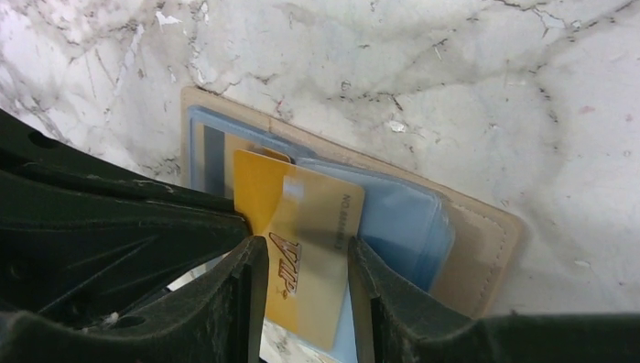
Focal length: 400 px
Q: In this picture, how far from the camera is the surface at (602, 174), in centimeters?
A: 9.8
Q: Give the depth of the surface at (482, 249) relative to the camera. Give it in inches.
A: 4.8
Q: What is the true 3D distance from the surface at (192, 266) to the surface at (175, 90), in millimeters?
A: 91
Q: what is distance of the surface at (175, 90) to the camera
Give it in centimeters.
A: 20.2
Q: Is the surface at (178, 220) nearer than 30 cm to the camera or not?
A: Yes
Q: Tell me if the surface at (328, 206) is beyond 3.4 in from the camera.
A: Yes
